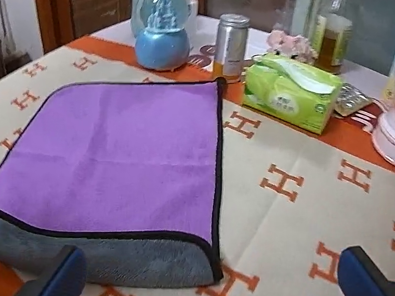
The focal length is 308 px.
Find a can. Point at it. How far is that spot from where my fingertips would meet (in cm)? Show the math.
Where the fingertips would meet: pixel (214, 244), depth ≈ 12.9 cm
Can: pixel (231, 45), depth ≈ 48.0 cm
Ahead = object depth − fingertip depth = 48.0 − 12.9 = 35.1 cm
Right of the fingertips ≈ 3.0 cm
Down from the fingertips ≈ -22.3 cm
Straight-line distance = √(ahead² + right² + down²) = √(35.1² + 3.0² + (-22.3)²) = 41.7 cm
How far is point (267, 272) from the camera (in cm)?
27.5
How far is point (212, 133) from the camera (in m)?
0.409
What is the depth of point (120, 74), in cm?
52.4
